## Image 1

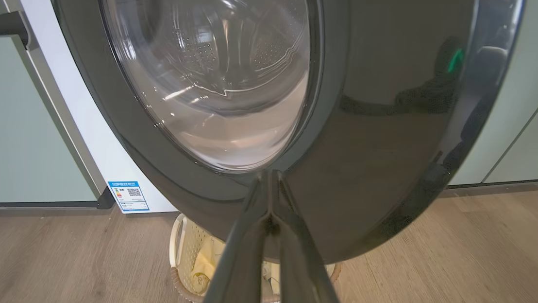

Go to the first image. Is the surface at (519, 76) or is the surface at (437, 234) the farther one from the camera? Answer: The surface at (437, 234)
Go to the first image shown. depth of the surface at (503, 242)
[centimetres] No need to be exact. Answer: 63cm
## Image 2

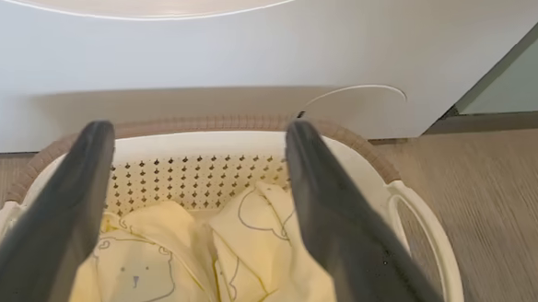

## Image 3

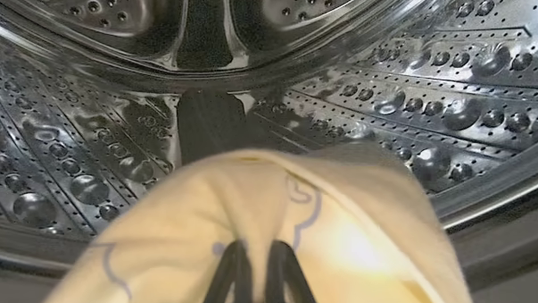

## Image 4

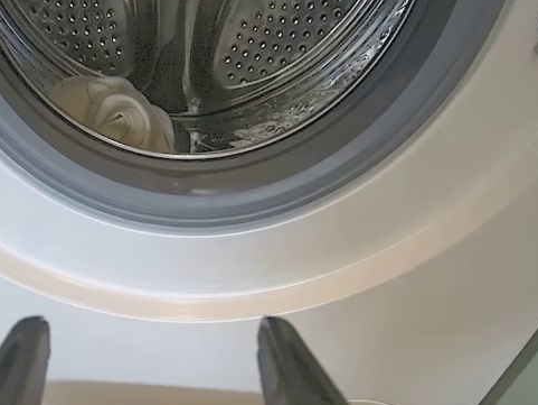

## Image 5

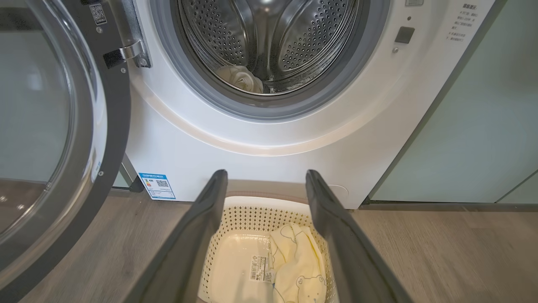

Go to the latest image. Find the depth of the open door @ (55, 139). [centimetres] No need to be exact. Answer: 22cm
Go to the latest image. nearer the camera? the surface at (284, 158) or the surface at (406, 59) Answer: The surface at (406, 59)
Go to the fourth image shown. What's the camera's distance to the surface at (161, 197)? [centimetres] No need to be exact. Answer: 38cm
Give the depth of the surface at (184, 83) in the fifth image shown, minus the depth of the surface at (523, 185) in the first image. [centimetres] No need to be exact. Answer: -45cm
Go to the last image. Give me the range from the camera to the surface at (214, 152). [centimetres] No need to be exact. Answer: 44cm
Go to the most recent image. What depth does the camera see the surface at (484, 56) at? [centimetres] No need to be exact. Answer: 30cm
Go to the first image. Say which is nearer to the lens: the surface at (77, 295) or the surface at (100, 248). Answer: The surface at (77, 295)
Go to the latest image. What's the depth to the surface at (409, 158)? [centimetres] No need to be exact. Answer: 45cm
